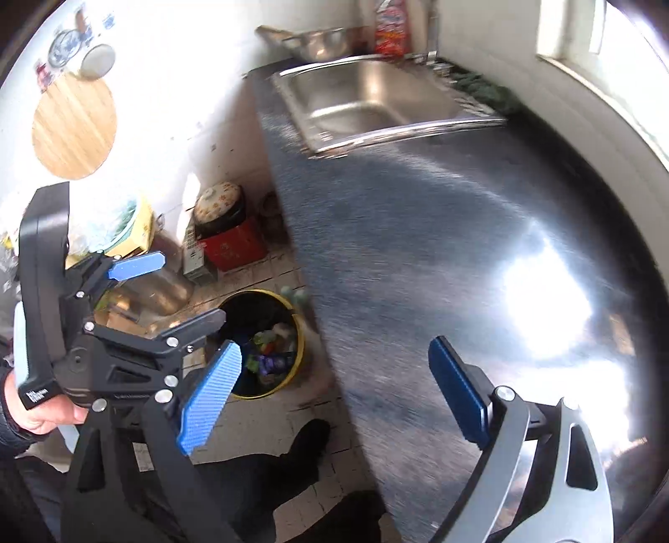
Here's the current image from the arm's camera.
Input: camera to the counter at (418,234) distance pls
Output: 26.8cm
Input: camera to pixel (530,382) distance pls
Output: 18.0cm
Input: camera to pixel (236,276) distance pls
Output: 118.7cm
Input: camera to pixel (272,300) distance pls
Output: 58.5cm
